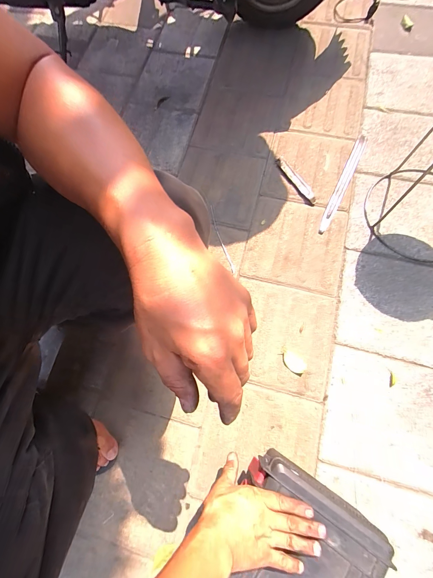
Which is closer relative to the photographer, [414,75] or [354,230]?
[354,230]

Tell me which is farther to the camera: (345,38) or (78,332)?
(345,38)

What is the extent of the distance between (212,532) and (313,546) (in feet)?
0.573

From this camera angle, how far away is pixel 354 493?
528mm

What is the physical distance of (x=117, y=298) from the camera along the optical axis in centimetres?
30.3

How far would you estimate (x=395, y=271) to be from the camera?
0.651m

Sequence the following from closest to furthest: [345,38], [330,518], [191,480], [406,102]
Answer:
[330,518], [191,480], [406,102], [345,38]

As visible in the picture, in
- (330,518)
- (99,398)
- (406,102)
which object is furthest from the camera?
(406,102)

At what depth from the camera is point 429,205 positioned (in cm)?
69.9

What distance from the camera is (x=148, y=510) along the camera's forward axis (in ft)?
1.782

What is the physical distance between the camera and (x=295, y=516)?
408mm

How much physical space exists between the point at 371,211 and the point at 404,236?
10.4 centimetres

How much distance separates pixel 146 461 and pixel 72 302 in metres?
0.442

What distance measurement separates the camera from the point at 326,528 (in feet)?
1.358

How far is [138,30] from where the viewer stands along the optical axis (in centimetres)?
96.5

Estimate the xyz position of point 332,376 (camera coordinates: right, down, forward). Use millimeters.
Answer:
(261, 198, 593)

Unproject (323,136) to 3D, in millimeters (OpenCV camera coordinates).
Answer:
(323, -458, 791)

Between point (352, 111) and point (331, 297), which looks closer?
point (331, 297)

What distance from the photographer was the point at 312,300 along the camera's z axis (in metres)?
0.644

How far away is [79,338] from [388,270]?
0.776 metres

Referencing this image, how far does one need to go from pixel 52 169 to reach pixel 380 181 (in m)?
0.802

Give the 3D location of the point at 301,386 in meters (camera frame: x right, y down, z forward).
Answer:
(0.190, 0.219, 0.590)

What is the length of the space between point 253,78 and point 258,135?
22.2 centimetres
